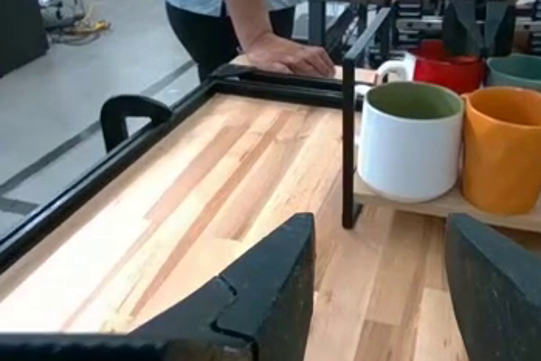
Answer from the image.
**Question:** Trimming the image upward from its lower edge, which of the orange mug located at (518, 143) or the red mug located at (428, 65) is the last to be trimmed off?
**Answer:** The red mug

**Question:** Which side edge of the frame is the white mug located at (408, 138) farthest from: left or right?
**Answer:** Left

**Question:** Which side edge of the image is the orange mug located at (518, 143) not nearer to than the red mug located at (428, 65), left or right?
**Answer:** Left

**Question:** A gripper sweeps horizontally across the image from the right edge to the left edge. Which does it pass first, the red mug located at (428, 65) or the orange mug located at (518, 143)?
**Answer:** The orange mug

**Question:** For the longest reach from an image edge to the white mug located at (408, 138), should the arm enter from the right or left edge?
**Answer:** Left

